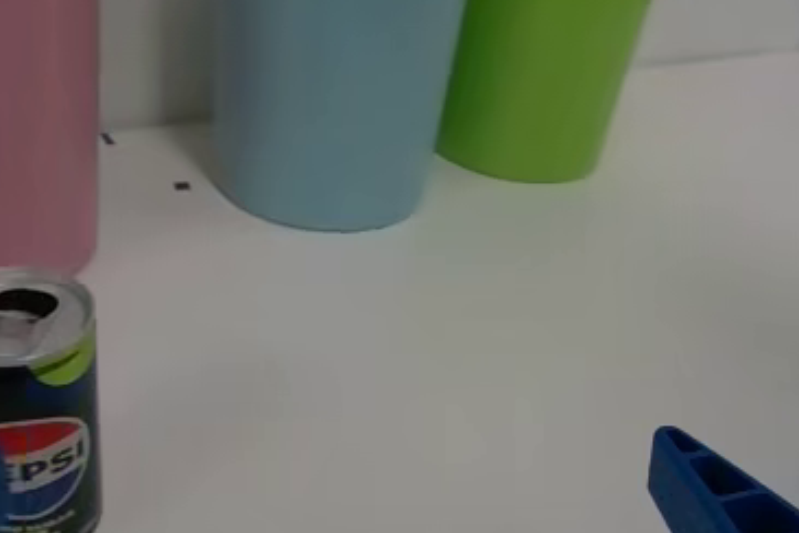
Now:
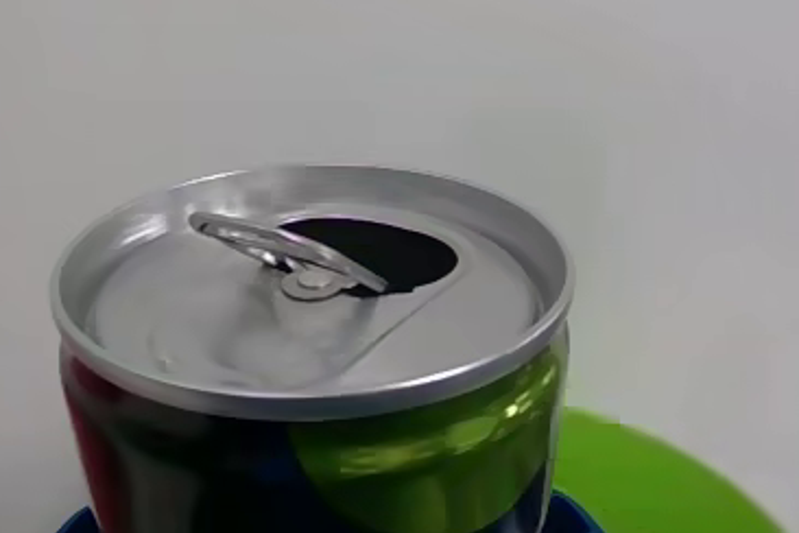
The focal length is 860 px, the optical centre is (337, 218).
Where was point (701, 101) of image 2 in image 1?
out of view
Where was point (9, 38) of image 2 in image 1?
out of view
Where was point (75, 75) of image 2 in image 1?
out of view
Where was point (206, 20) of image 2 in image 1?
out of view
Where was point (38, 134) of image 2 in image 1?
out of view
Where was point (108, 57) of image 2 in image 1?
out of view
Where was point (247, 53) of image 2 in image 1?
out of view
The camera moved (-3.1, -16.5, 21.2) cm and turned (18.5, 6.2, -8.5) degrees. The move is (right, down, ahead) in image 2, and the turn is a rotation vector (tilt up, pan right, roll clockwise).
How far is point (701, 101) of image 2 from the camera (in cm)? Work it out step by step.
Match in image 1: out of view, so can't triangulate
Depth by eye ≈ 51.8 cm
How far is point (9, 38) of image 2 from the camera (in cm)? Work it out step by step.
Match in image 1: out of view, so can't triangulate
Depth by eye ≈ 31.6 cm
